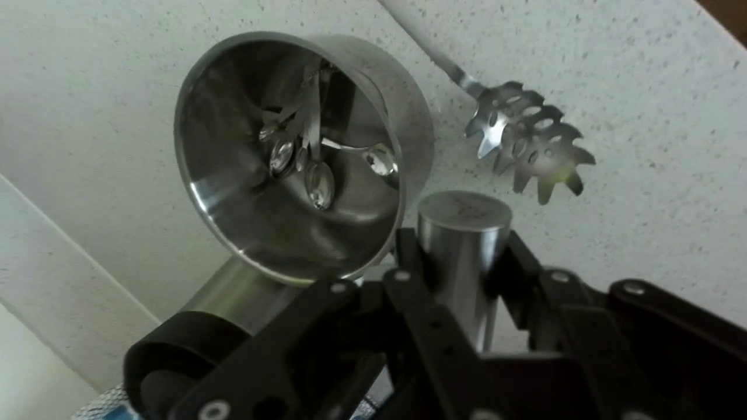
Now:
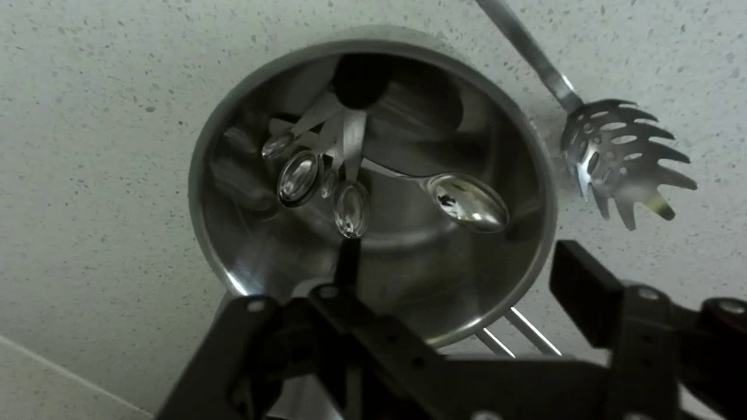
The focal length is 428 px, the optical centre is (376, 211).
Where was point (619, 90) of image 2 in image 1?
[531, 77]
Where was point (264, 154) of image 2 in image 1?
[260, 138]
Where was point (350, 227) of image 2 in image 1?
[320, 200]
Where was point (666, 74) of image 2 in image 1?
[572, 60]
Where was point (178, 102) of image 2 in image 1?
hidden
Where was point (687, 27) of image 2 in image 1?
[581, 16]
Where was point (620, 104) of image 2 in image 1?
[522, 87]
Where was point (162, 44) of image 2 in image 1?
hidden
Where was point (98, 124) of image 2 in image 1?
[170, 121]
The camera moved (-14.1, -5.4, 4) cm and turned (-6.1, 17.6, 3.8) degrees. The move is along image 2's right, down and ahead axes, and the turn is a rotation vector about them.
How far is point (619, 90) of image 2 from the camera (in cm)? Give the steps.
Match in image 1: (531, 77)
Lens distortion: small
Without the rotation = (531, 77) rotated by (6.1, -17.6, -3.8) degrees = (386, 29)
Shift in x = 386 - 619 = -233 px
Pixels from centre = 386 - 376 = 10 px
Depth = (focal length × move right - pixels from centre × move ahead) / shift = (428 × (-14.1) - 10 × 4) / (-233) = (-6034.8 - 40) / (-233) = -6074.8 / (-233) = 26.1 cm
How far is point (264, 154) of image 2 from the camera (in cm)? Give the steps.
Match in image 1: (260, 138)
Lens distortion: small
Without the rotation = (260, 138) rotated by (6.1, -17.6, -3.8) degrees = (87, 89)
Shift in x = 87 - 264 = -177 px
Pixels from centre = 87 - 376 = -289 px
Depth = (focal length × move right - pixels from centre × move ahead) / shift = (428 × (-14.1) - (-289) × 4) / (-177) = (-6034.8 - (-1156)) / (-177) = -4878.8 / (-177) = 27.6 cm
